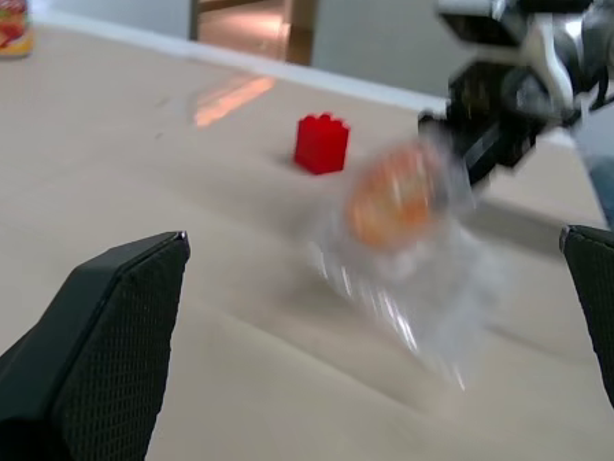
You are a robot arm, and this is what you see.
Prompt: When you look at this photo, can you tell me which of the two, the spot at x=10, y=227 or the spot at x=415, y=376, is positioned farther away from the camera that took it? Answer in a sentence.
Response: In this photo, of the spot at x=10, y=227 and the spot at x=415, y=376, the more distant one is the spot at x=10, y=227.

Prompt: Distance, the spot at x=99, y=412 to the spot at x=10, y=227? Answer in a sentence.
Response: Between the spot at x=99, y=412 and the spot at x=10, y=227, the distance is 29.2 cm.

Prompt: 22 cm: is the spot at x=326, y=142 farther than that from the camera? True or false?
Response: True.

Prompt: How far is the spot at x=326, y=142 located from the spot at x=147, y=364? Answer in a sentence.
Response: A string stretched from the spot at x=326, y=142 to the spot at x=147, y=364 would measure 35.0 cm.

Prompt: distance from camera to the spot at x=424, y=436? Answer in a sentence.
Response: From where the picture was taken, the spot at x=424, y=436 is about 22.3 cm away.

